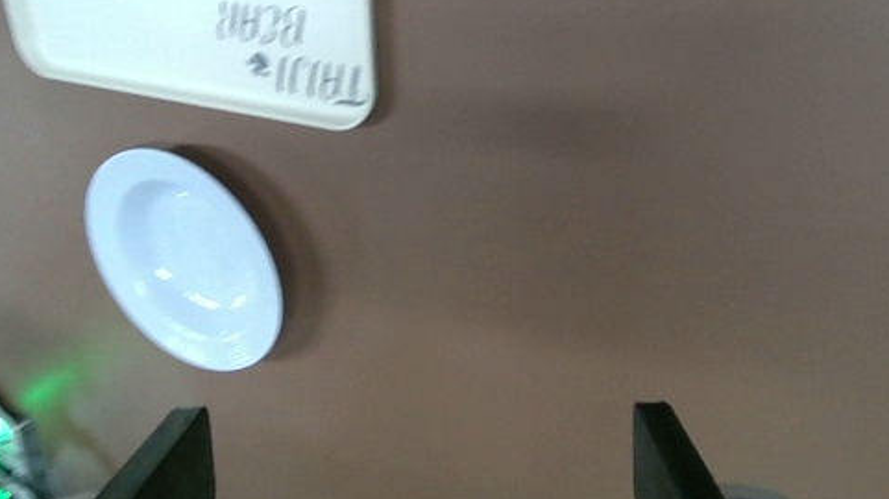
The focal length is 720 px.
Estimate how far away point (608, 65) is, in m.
0.434
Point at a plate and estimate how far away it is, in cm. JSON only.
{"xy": [182, 254], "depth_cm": 66.2}
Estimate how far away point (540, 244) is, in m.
0.503
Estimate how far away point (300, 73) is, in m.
0.535
